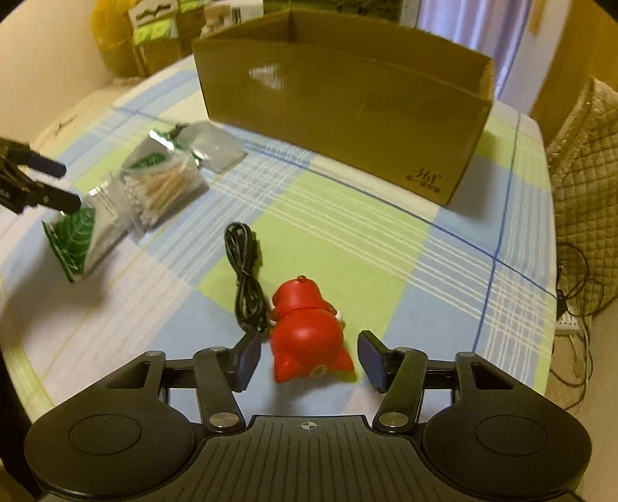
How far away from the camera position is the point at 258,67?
0.806ft

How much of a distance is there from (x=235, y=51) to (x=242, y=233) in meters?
0.206

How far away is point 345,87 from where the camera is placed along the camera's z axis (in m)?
0.223

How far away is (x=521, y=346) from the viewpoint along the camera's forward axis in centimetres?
19.9

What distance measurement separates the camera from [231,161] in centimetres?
31.1

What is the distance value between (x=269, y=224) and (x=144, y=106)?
1.285 feet

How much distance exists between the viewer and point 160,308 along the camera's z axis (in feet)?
0.704

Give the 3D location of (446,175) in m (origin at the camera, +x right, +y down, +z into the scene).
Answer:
(0.130, -0.087, 0.242)

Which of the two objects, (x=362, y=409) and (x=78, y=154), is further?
(x=78, y=154)

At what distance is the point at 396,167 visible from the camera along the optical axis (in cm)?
27.0

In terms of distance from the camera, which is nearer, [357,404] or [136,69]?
[357,404]

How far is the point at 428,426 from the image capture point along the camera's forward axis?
0.053 m

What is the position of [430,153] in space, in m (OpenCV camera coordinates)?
(0.110, -0.105, 0.234)

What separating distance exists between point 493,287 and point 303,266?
0.584ft

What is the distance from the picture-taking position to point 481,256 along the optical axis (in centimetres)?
24.6

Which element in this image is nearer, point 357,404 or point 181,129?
point 357,404

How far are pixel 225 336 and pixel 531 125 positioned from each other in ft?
2.133
